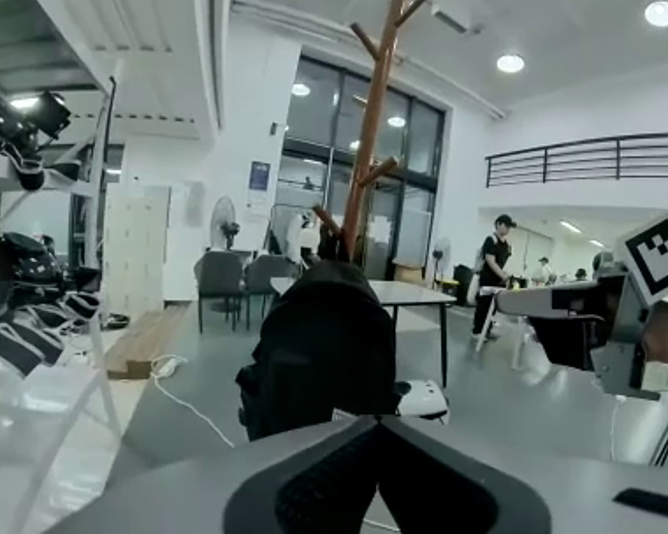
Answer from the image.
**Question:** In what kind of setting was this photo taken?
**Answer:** The photo was taken indoors, in a large room with white walls and a grey floor.

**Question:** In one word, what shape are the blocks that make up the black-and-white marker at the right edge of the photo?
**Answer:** Square

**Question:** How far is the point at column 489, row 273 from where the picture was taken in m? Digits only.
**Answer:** 3.1

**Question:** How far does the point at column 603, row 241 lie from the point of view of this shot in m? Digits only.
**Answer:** 4.7

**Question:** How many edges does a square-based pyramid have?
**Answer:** Eight edges

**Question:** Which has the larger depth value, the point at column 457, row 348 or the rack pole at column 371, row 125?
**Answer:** point at column 457, row 348

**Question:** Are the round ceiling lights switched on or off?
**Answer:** The round ceiling lights are switched on.

